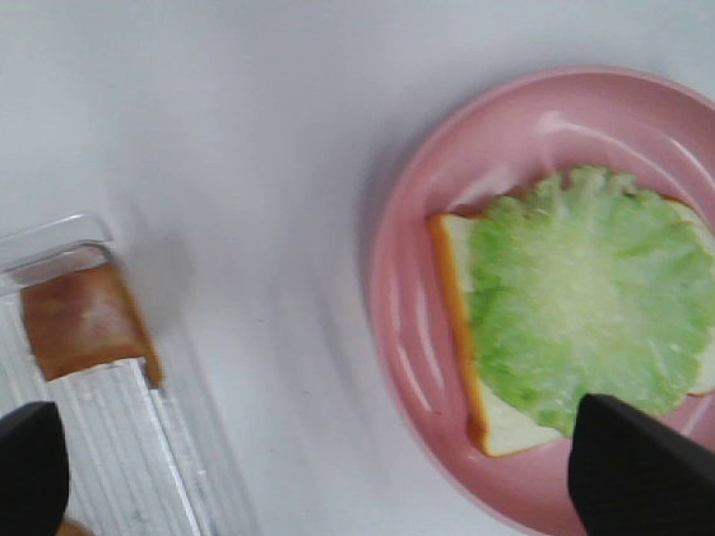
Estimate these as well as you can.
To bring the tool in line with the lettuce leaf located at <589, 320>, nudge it right.
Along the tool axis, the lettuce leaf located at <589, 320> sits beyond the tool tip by 15.4 cm.
